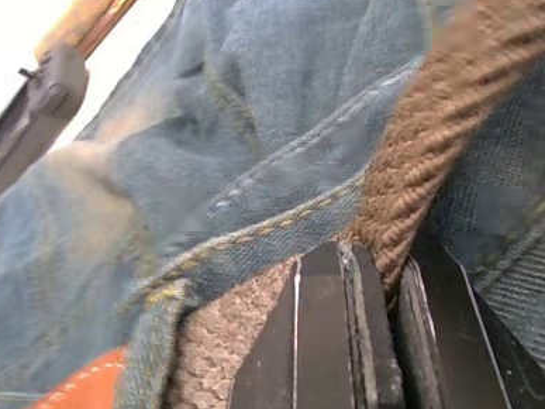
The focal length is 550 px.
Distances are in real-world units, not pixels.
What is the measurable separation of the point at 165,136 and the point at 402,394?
0.187m

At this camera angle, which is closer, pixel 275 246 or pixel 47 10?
pixel 275 246

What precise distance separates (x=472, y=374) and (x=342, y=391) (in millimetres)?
15

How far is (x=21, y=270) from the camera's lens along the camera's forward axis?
0.963 ft

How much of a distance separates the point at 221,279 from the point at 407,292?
64 mm

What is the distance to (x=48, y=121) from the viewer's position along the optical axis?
52.2cm

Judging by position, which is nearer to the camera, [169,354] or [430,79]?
[430,79]

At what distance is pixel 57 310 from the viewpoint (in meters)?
0.250

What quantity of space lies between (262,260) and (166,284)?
2.6 centimetres

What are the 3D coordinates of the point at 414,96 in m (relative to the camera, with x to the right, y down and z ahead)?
(0.021, -0.016, 0.082)

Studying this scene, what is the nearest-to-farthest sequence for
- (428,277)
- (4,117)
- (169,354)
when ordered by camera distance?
(428,277)
(169,354)
(4,117)

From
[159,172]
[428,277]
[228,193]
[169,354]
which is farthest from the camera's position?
[159,172]

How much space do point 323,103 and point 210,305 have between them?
6.7 centimetres

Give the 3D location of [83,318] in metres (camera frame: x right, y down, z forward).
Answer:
(-0.075, 0.045, 0.224)

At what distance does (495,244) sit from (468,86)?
1.19 inches

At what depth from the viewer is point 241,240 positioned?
13.1cm

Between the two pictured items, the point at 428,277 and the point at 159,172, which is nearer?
the point at 428,277

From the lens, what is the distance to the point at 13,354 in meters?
0.259

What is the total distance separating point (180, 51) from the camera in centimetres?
27.2

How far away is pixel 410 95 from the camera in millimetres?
83

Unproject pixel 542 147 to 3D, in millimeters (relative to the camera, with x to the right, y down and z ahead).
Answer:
(45, -10, 88)

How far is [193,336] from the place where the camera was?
0.109m

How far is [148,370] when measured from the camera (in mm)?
103
